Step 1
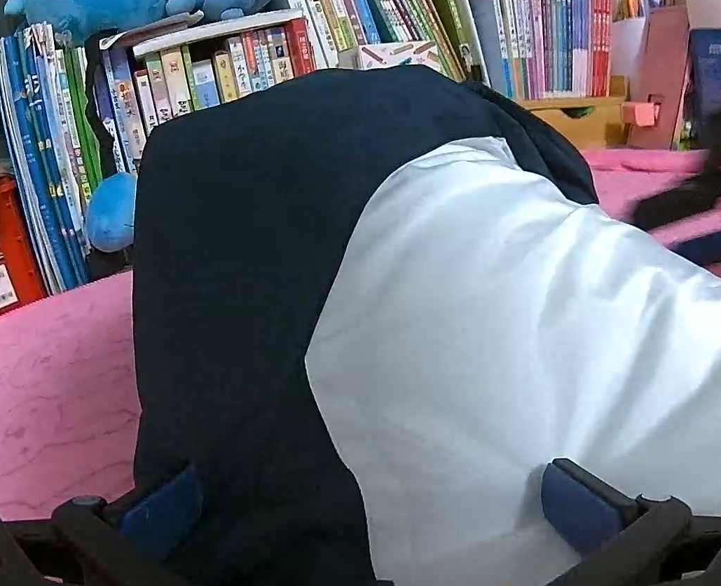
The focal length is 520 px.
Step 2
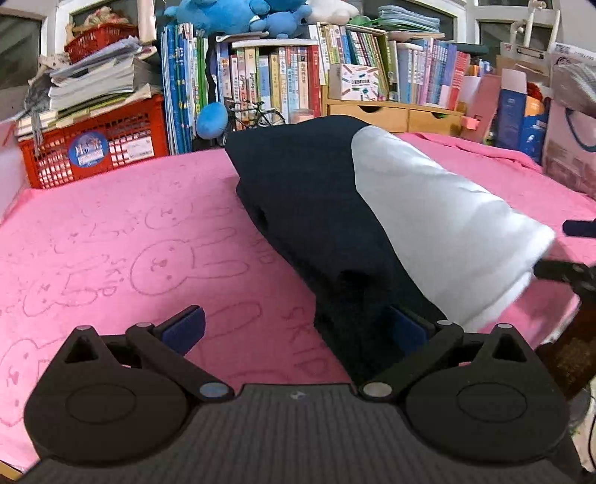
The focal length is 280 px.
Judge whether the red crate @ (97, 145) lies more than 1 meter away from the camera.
No.
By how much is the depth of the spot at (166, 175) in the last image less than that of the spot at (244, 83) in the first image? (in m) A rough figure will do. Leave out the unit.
0.16
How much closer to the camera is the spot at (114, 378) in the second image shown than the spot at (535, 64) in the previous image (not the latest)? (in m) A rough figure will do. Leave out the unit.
0.63
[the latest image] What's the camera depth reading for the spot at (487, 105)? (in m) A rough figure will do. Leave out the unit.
0.59
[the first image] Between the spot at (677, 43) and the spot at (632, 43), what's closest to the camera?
spot at (677, 43)
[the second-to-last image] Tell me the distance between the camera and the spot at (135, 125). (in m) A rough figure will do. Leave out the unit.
0.53
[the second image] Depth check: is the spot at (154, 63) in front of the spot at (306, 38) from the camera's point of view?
Yes.
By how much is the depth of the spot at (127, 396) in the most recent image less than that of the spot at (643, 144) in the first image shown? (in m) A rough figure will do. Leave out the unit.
0.61
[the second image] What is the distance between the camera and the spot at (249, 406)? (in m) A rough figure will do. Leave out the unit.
0.06
